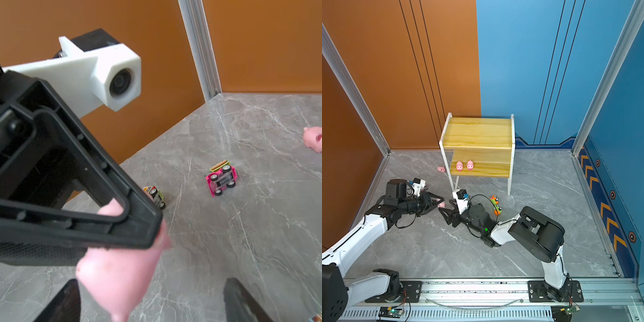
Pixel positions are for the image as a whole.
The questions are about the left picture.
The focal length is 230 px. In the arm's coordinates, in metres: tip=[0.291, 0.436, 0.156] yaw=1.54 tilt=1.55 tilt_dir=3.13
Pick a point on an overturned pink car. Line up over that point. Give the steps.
Overturned pink car: at (220, 179)
Where the gripper would land: (149, 289)
Gap right in the picture ≈ 0.061 m
Gap up in the picture ≈ 0.214 m
Picture right, in the arm's axes = (cos(yaw), sin(yaw)) = (cos(1.54), sin(1.54)) = (0.031, 1.000)
Picture up, in the arm's axes = (-sin(yaw), cos(yaw)) = (-1.000, 0.031)
Move = gap right * picture right + gap up * picture up = 0.061 * (0.031, 1.000) + 0.214 * (-1.000, 0.031) = (-0.212, 0.068) m
Target = tip + move = (0.291, 0.436) + (-0.212, 0.068) = (0.079, 0.504) m
Distance to move = sqrt((-0.212)^2 + 0.068^2) = 0.223 m
Lined up before the move (within 0.02 m)? 0.223 >= 0.02, so no
